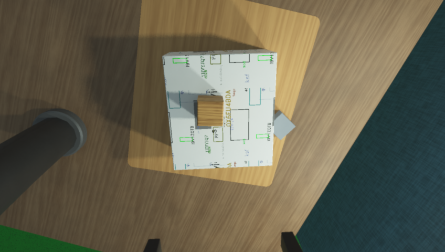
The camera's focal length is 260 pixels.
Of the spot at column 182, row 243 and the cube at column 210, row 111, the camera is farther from the spot at column 182, row 243.
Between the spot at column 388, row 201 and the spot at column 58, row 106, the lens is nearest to the spot at column 58, row 106.
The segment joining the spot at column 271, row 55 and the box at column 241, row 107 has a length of 3.5 in.
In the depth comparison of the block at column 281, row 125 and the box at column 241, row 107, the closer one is the box.
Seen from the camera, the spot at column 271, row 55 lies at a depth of 15.1 in.
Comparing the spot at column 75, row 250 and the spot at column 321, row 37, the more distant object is the spot at column 75, row 250.
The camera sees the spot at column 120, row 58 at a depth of 17.8 in.
